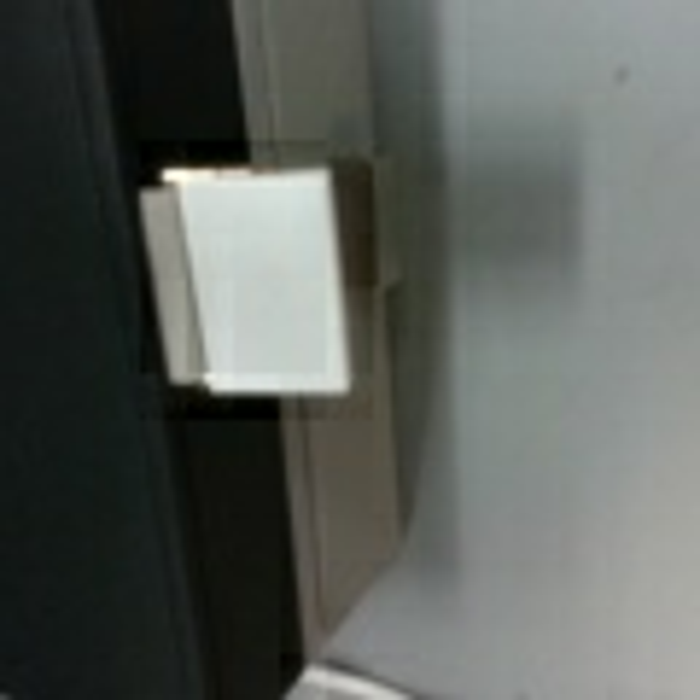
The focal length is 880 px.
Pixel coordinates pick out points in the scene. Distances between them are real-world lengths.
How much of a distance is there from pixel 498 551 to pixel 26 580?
154 mm

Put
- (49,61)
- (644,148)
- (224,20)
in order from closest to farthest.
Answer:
(49,61) → (224,20) → (644,148)

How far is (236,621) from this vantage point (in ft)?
0.75

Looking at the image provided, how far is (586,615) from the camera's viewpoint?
0.30 metres

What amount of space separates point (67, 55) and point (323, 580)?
0.16 metres

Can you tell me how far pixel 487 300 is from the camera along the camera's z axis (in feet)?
0.90

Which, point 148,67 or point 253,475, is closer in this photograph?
point 148,67

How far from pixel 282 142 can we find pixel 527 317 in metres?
0.10

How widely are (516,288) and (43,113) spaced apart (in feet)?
0.48

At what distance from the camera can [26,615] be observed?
229 millimetres

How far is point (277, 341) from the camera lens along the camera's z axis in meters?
0.18

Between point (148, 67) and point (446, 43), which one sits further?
point (446, 43)

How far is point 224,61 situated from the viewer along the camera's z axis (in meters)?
0.20

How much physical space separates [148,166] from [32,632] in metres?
0.13

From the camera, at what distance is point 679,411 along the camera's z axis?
0.26 metres

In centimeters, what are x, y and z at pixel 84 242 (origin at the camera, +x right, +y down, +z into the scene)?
(-6.1, -2.8, 18.6)

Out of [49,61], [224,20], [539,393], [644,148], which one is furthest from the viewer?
[539,393]

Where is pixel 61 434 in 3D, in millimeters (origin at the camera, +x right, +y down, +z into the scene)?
(-73, 13, 205)

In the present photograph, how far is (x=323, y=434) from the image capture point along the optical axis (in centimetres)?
25.6

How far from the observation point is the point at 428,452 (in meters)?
0.30

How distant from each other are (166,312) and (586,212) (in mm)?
128

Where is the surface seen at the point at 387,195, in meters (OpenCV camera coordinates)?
(0.003, -0.051, 0.246)
